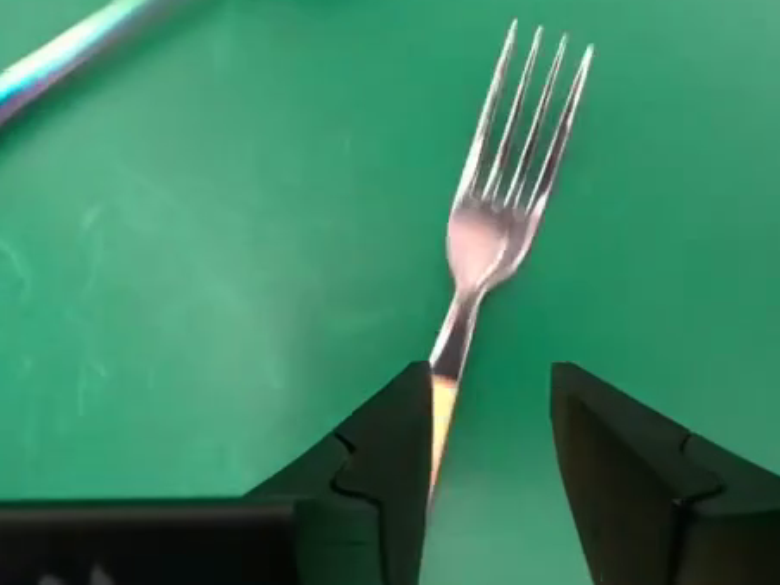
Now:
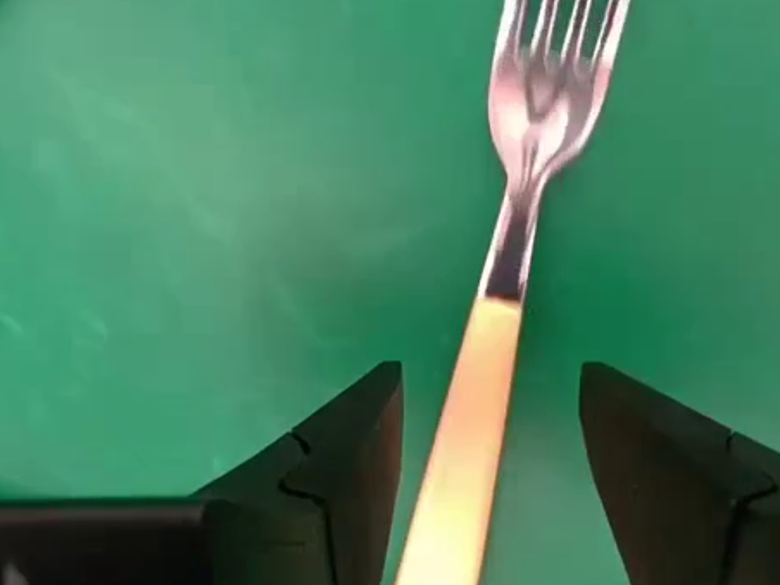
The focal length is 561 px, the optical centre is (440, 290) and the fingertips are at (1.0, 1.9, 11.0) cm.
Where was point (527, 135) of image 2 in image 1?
[474, 255]
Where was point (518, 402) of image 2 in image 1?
[448, 461]
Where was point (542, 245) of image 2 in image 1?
[478, 339]
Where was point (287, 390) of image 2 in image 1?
[264, 436]
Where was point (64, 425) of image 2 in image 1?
[58, 452]
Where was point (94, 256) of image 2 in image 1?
[116, 312]
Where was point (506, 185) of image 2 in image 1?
[455, 291]
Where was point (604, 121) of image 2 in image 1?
[533, 251]
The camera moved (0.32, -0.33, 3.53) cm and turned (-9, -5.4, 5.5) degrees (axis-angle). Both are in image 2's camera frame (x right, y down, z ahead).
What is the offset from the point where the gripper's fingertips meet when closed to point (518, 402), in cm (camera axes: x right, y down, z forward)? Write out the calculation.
Match in image 1: (448, 461)
Lens distortion: small
Without the rotation = (448, 461) rotated by (9, 5.4, -5.5) degrees = (512, 365)
Parallax in y = 365 - 402 = -37 px
Pixels from centre = 365 - 290 = 75 px
Depth = (focal length · move down - pixels from centre · move ahead) / parallax = (561 · (-0.33) - 75 · 3.53) / (-37) = (-185.13 - 264.75) / (-37) = -449.88 / (-37) = 12.2 cm
Right of the camera = (x - centre x) · depth / focal length = (518 - 440) · 12.2 / 561 = 1.7 cm
Down from the camera = (y - centre y) · depth / focal length = (402 - 290) · 12.2 / 561 = 2.4 cm
From the fingertips = (right, down, depth) - fingertips = (1.7, 2.4, 12.2) - (1.0, 1.9, 11.0) = (0.7, 0.5, 1.2) cm
Between the fingers? maybe
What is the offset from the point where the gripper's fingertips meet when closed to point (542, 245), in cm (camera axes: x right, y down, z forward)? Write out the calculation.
Match in image 1: (478, 339)
Lens distortion: small, but the point shifts too little to triangulate reliably
Depth ≈ 11.3 cm
Right of the camera = (x - centre x) · depth / focal length = (542 - 440) · 11.3 / 561 = 2.1 cm
Down from the camera = (y - centre y) · depth / focal length = (245 - 290) · 11.3 / 561 = -0.9 cm
From the fingertips = (right, down, depth) - fingertips = (2.1, -0.9, 11.3) - (1.0, 1.9, 11.0) = (1.1, -2.8, 0.3) cm
Between the fingers? no
